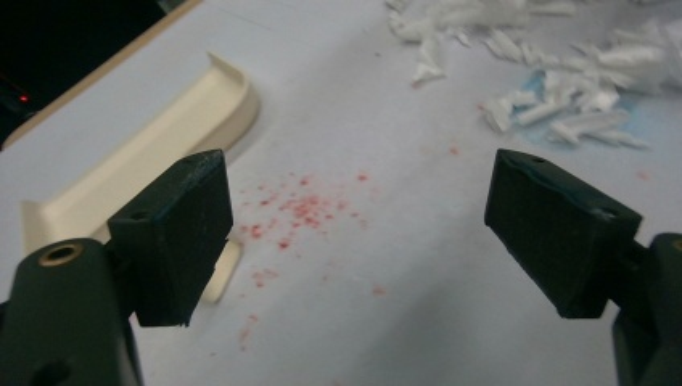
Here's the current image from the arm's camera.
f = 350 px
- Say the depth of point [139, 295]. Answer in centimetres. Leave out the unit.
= 7.4
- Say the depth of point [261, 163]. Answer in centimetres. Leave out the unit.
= 20.8
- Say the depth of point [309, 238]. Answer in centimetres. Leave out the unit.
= 16.7
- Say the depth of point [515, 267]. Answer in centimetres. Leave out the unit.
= 12.9
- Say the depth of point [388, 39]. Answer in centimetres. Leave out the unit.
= 23.2
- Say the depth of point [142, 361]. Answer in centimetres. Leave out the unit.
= 16.1
